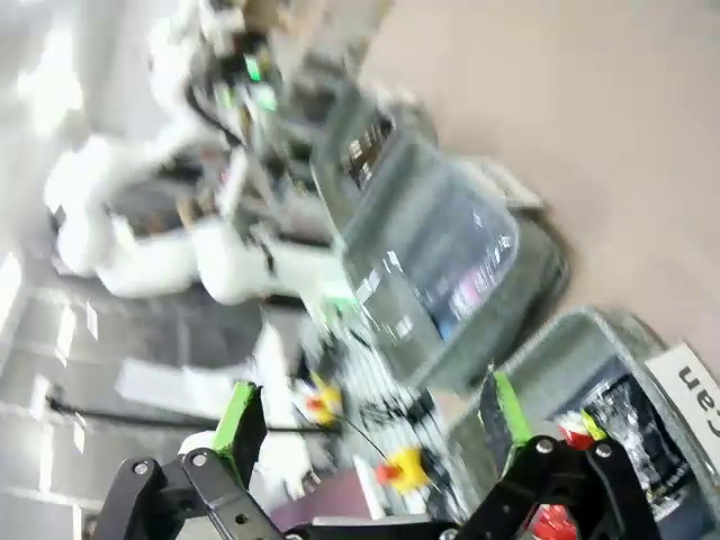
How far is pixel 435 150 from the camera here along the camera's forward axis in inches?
19.41

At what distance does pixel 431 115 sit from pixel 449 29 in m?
0.172

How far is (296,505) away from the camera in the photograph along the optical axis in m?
0.936

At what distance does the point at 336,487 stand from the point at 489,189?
737mm

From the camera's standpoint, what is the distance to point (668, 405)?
0.216 metres

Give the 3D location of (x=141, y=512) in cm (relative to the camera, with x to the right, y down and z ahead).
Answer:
(-5.0, 5.4, 7.4)

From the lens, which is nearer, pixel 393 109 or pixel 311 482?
pixel 393 109

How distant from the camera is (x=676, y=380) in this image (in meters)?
0.230

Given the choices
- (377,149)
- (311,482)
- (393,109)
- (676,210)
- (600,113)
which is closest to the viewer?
(676,210)

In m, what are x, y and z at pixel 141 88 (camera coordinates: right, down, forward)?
(-2.466, -2.134, 3.799)

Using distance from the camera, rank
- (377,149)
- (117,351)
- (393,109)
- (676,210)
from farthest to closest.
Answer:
(117,351) > (377,149) > (393,109) > (676,210)

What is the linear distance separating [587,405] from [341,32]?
10.207 feet

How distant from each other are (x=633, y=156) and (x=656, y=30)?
155 mm

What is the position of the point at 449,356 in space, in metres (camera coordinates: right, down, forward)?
(0.090, 0.079, 0.401)

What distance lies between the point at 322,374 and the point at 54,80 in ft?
11.615

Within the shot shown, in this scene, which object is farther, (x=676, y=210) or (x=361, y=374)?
(x=361, y=374)

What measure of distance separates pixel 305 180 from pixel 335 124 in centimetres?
175.3

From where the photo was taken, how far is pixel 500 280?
14.00 inches

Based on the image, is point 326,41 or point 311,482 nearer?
point 311,482

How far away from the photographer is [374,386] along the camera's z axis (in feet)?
2.989

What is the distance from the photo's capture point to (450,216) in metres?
0.564

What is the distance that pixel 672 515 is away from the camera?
0.231m

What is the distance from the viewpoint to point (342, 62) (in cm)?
300.6
